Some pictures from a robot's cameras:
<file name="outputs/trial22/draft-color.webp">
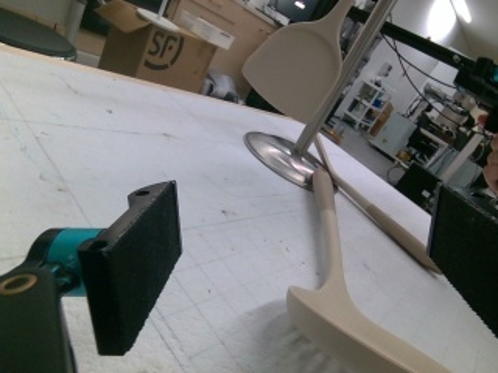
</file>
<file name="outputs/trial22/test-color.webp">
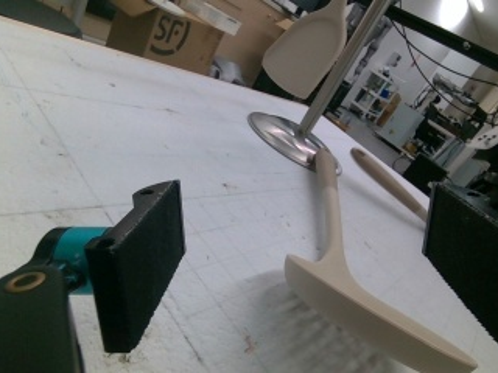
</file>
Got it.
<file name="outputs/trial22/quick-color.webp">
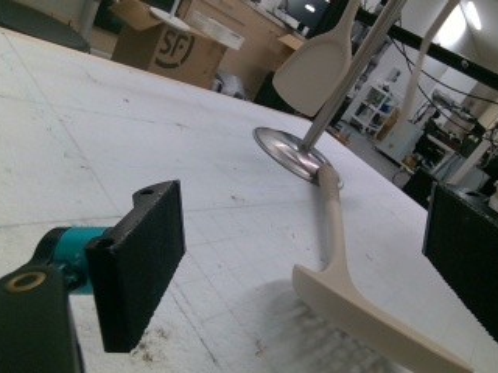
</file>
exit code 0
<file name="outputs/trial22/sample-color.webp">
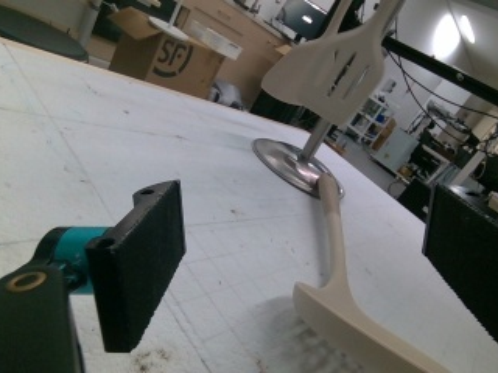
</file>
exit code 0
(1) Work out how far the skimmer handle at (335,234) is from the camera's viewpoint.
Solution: The skimmer handle at (335,234) sits about 0.32 m away.
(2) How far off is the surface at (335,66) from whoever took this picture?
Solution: 0.39 m or so.
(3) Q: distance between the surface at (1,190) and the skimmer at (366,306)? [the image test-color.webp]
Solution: Somewhere around 0.18 m.
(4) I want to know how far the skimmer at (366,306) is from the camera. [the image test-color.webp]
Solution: Estimated at 0.14 m.
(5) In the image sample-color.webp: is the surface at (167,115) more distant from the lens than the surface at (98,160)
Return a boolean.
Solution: true
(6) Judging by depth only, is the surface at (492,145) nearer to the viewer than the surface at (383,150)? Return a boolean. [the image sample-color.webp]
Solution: true
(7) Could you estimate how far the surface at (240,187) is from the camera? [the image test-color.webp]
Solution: Roughly 0.28 m.
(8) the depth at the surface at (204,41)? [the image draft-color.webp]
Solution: 1.95 m from the camera.
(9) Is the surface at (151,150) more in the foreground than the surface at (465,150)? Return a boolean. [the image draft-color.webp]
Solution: true
